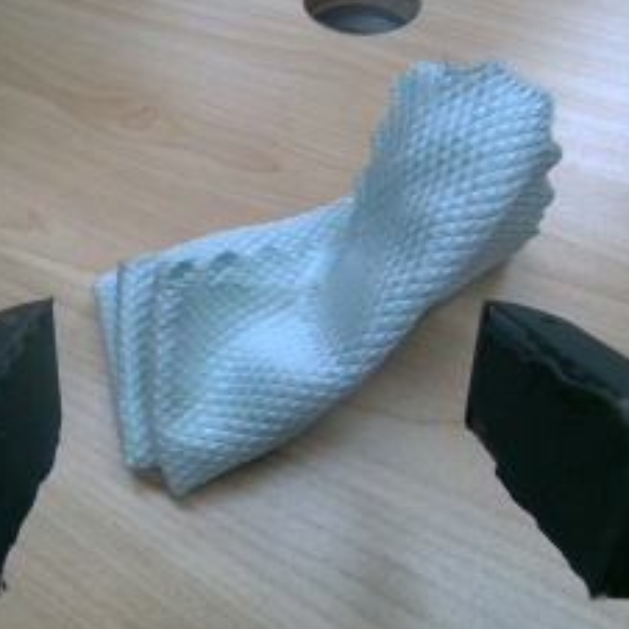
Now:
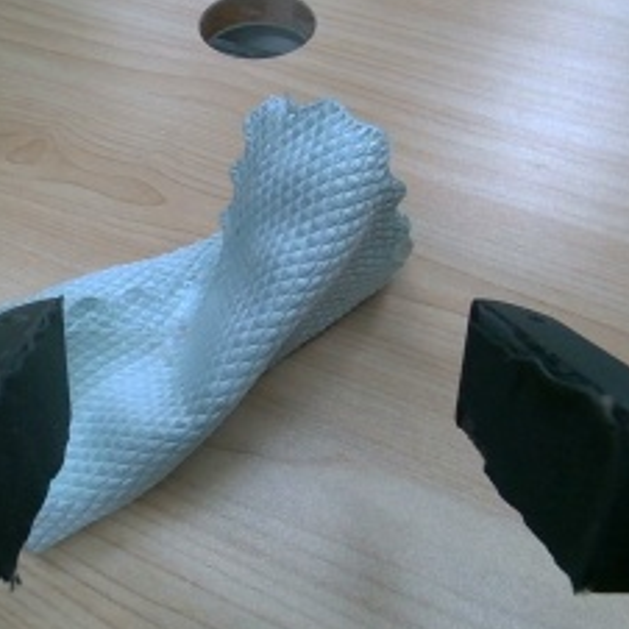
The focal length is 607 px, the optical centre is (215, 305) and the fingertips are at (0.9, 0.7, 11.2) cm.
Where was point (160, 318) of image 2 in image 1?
[292, 277]
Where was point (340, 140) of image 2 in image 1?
[505, 101]
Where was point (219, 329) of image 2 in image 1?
[368, 285]
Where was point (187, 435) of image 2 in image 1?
[338, 385]
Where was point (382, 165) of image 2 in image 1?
[544, 128]
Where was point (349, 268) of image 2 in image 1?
[495, 232]
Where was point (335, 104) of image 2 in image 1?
[500, 65]
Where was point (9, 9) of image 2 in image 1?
out of view
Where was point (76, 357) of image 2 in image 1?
[220, 308]
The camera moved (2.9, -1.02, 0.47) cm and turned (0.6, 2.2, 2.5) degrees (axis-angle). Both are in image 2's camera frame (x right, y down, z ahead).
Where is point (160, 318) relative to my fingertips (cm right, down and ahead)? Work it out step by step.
Same point in image 1: (292, 277)
Lens distortion: small
Corrected for the turn = (292, 277) rotated by (-0.6, -2.2, -2.5) degrees = (267, 281)
Shift in x = 267 − 160 = 107 px
Pixels from centre = 267 − 215 = 52 px
Depth = (focal length × move right − pixels from centre × move ahead) ÷ shift = (607 × 2.9 − 52 × 0.47) ÷ 107 = (1760.3 − 24.44) ÷ 107 = 1735.86 ÷ 107 = 16.2 cm
Right of the camera = (x − centre x) × depth ÷ focal length = (160 − 215) × 16.2 ÷ 607 = -1.5 cm
Down from the camera = (y − centre y) × depth ÷ focal length = (318 − 305) × 16.2 ÷ 607 = 0.3 cm
Offset = (right, down, depth) − fingertips = (-1.5, 0.3, 16.2) − (0.9, 0.7, 11.2) = (-2.4, -0.4, 5.0) cm
Between the fingers? no
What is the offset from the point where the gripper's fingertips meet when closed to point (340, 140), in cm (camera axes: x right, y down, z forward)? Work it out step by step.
Same point in image 1: (505, 101)
Lens distortion: small
Corrected for the turn = (505, 101) rotated by (-0.6, -2.2, -2.5) degrees = (467, 100)
Shift in x = 467 − 340 = 127 px
Pixels from centre = 467 − 215 = 252 px
Depth = (focal length × move right − pixels from centre × move ahead) ÷ shift = (607 × 2.9 − 252 × 0.47) ÷ 127 = (1760.3 − 118.44) ÷ 127 = 1641.86 ÷ 127 = 12.9 cm
Right of the camera = (x − centre x) × depth ÷ focal length = (340 − 215) × 12.9 ÷ 607 = 2.7 cm
Down from the camera = (y − centre y) × depth ÷ focal length = (140 − 305) × 12.9 ÷ 607 = -3.5 cm
Offset = (right, down, depth) − fingertips = (2.7, -3.5, 12.9) − (0.9, 0.7, 11.2) = (1.8, -4.2, 1.7) cm
Between the fingers? no
